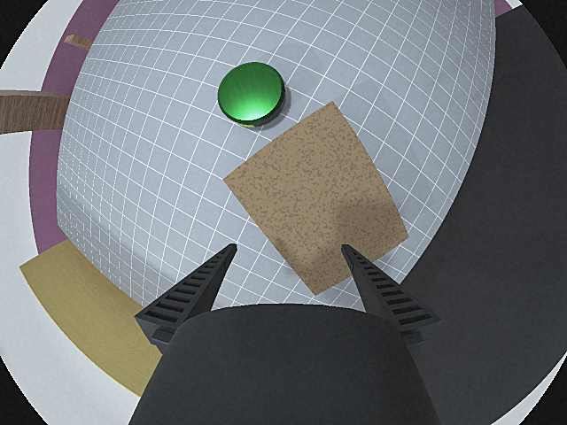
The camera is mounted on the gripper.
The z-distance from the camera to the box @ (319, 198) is 23.0 centimeters.
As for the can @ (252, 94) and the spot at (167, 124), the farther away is the spot at (167, 124).
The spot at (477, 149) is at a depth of 45.5 centimeters.
